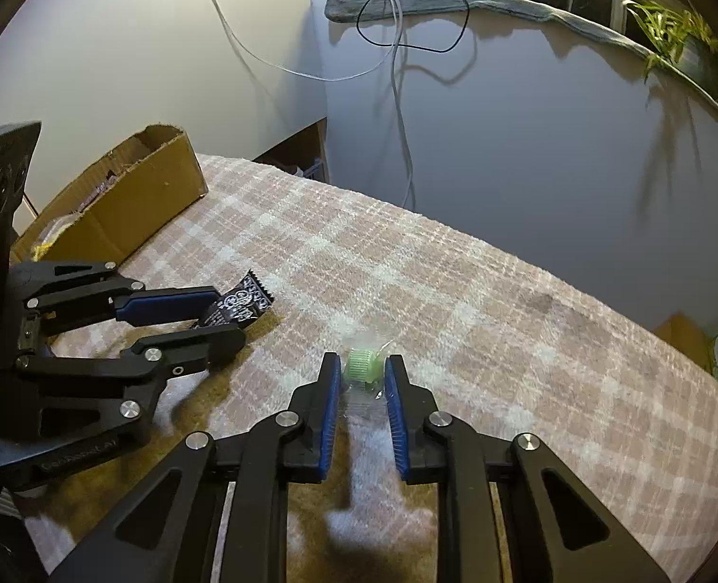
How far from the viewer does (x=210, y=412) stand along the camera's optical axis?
0.122 m

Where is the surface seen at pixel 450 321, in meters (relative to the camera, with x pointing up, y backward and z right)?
(-0.015, -0.143, 0.046)

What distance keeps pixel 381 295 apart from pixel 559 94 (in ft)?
1.547

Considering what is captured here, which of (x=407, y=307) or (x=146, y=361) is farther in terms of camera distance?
(x=407, y=307)

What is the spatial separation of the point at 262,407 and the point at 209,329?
0.142ft

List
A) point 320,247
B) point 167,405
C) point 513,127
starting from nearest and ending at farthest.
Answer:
point 167,405, point 320,247, point 513,127

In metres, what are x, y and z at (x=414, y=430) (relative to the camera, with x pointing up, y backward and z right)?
(-0.041, -0.078, 0.016)

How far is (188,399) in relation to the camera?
127 mm

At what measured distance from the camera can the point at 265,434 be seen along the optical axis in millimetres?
71

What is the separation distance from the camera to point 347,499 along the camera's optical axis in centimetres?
9.9

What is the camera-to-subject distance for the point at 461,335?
0.138 meters

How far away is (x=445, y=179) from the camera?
1.889 feet

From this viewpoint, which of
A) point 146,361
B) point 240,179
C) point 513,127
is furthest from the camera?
point 513,127

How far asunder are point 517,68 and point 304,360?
0.522 metres

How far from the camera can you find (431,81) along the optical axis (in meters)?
0.432

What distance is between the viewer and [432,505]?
0.308ft

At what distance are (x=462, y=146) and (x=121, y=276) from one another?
22.46 inches

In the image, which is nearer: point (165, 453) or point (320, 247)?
point (165, 453)

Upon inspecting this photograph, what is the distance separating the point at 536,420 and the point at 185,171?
0.297m

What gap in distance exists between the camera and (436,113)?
477mm

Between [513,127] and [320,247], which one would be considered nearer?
[320,247]

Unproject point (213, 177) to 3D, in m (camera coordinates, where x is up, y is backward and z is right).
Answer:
(0.112, -0.247, -0.142)

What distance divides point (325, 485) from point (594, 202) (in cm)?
58.6
